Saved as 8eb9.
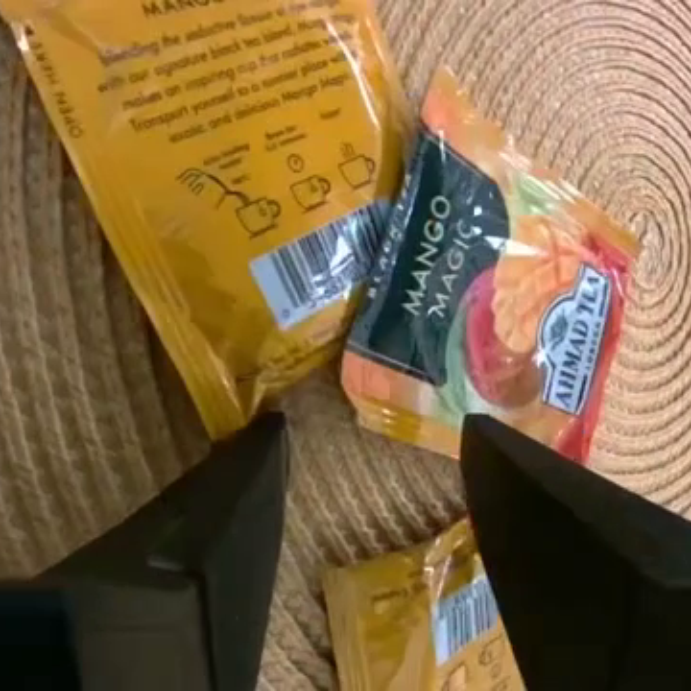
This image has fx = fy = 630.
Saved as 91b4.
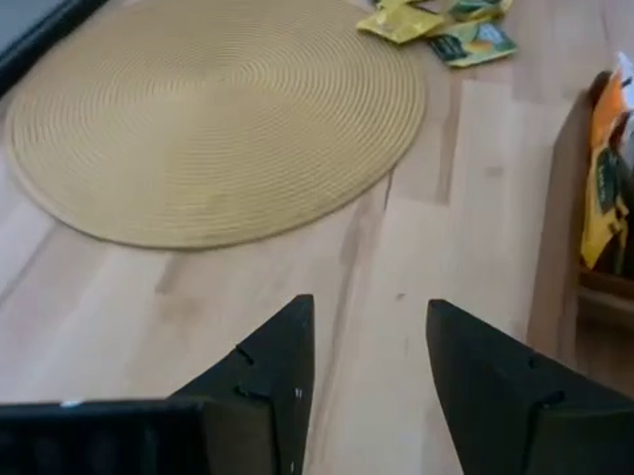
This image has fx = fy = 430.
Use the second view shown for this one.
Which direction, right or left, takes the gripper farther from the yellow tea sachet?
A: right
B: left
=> B: left
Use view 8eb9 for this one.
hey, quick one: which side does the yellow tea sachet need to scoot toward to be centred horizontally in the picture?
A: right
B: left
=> A: right
